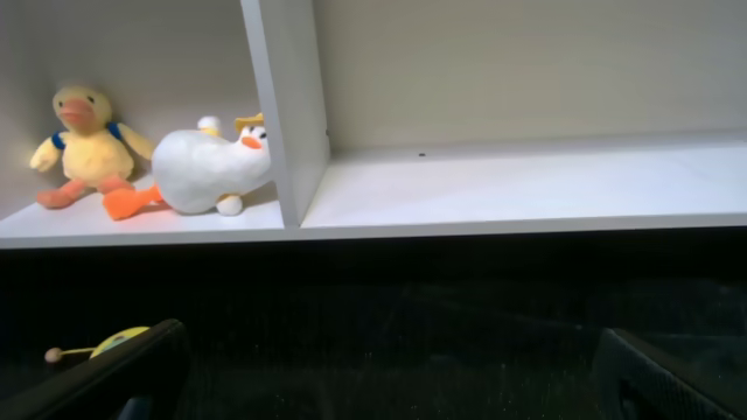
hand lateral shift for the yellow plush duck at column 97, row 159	Left: 302 millimetres.
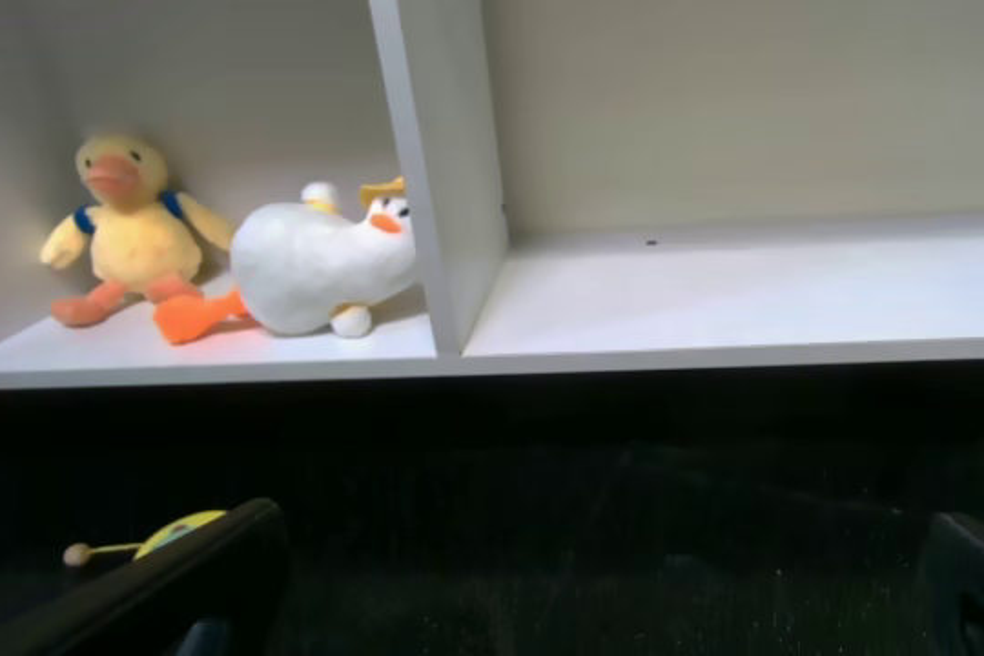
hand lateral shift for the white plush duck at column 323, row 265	Left: 143 millimetres.
